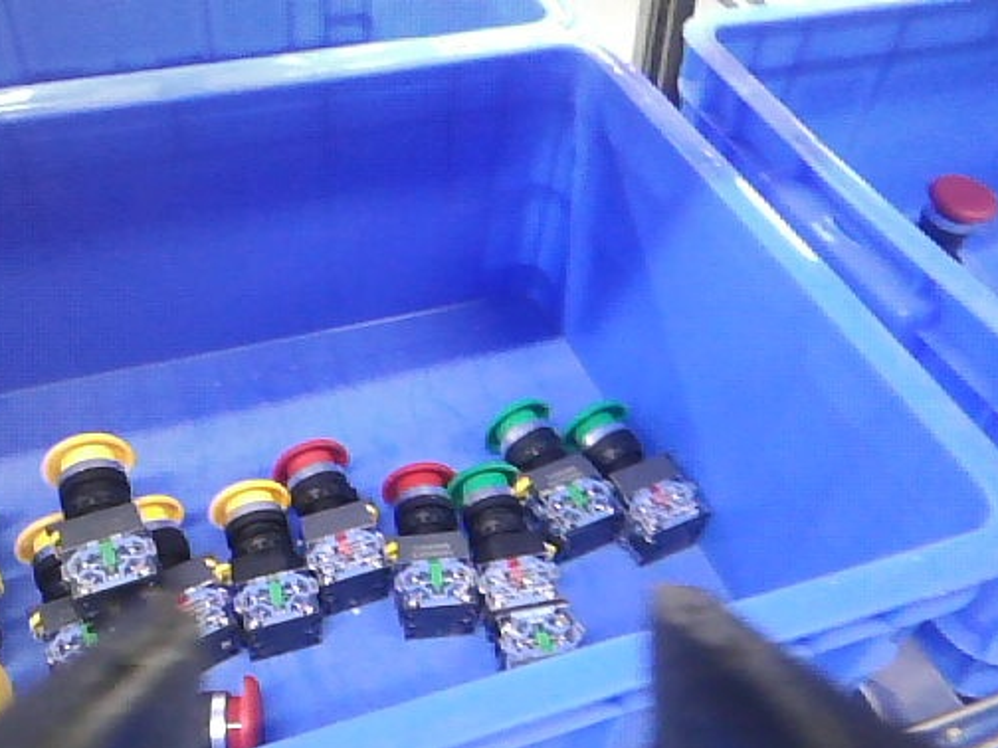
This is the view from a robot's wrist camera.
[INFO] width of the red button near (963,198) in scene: 39 mm
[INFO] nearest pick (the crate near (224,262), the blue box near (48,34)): the crate
